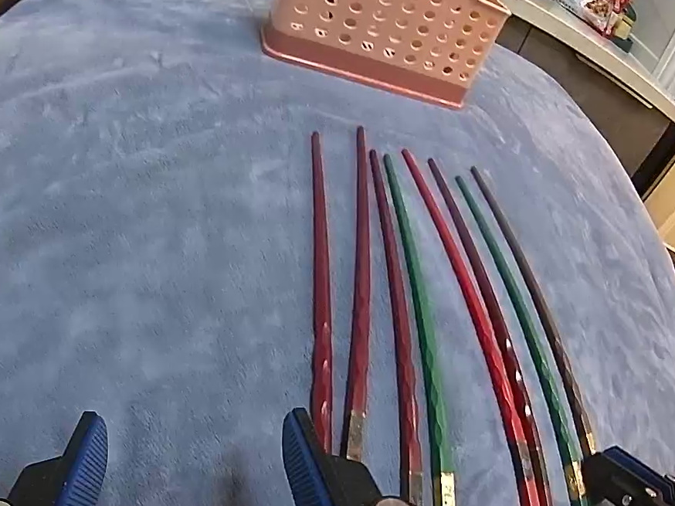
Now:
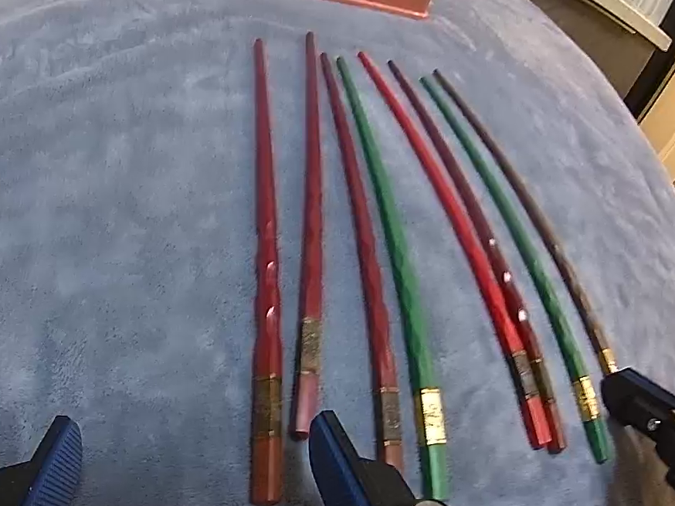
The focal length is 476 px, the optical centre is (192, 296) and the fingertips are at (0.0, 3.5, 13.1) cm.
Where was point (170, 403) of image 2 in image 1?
[239, 480]
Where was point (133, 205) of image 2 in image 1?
[209, 298]
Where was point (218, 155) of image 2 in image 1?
[281, 253]
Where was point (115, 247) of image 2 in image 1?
[193, 337]
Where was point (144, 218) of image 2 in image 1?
[218, 311]
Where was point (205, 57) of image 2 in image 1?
[268, 148]
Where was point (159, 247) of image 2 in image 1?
[231, 340]
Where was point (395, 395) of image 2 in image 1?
[419, 478]
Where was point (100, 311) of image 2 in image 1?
[181, 396]
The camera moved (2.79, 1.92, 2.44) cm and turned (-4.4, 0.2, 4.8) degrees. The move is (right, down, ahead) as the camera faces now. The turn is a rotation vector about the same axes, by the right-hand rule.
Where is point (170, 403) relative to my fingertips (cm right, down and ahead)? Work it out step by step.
In image 1: (239, 480)
Lens distortion: small
With the camera's turn undone = (239, 480) rotated by (4.4, -0.2, -4.8) degrees = (249, 435)
Shift in x = 249 - 170 = 79 px
Pixels from centre = 249 - 192 = 57 px
Depth = (focal length * move right - pixels from centre * move ahead) / shift = (476 * 2.79 - 57 * 2.44) / 79 = (1328.04 - 139.08) / 79 = 1188.96 / 79 = 15.1 cm
Right of the camera = (x - centre x) * depth / focal length = (170 - 192) * 15.1 / 476 = -0.7 cm
Down from the camera = (y - centre y) * depth / focal length = (403 - 296) * 15.1 / 476 = 3.4 cm
From the fingertips = (right, down, depth) - fingertips = (-0.7, 3.4, 15.1) - (0.0, 3.5, 13.1) = (-0.7, -0.1, 2.0) cm
Between the fingers? no
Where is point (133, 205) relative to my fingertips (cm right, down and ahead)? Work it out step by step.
In image 1: (209, 298)
Lens distortion: small
With the camera's turn undone = (209, 298) rotated by (4.4, -0.2, -4.8) degrees = (206, 260)
Shift in x = 206 - 133 = 73 px
Pixels from centre = 206 - 192 = 14 px
Depth = (focal length * move right - pixels from centre * move ahead) / shift = (476 * 2.79 - 14 * 2.44) / 73 = (1328.04 - 34.16) / 73 = 1293.88 / 73 = 17.7 cm
Right of the camera = (x - centre x) * depth / focal length = (133 - 192) * 17.7 / 476 = -2.2 cm
Down from the camera = (y - centre y) * depth / focal length = (205 - 296) * 17.7 / 476 = -3.4 cm
From the fingertips = (right, down, depth) - fingertips = (-2.2, -3.4, 17.7) - (0.0, 3.5, 13.1) = (-2.2, -6.9, 4.6) cm
Between the fingers? no
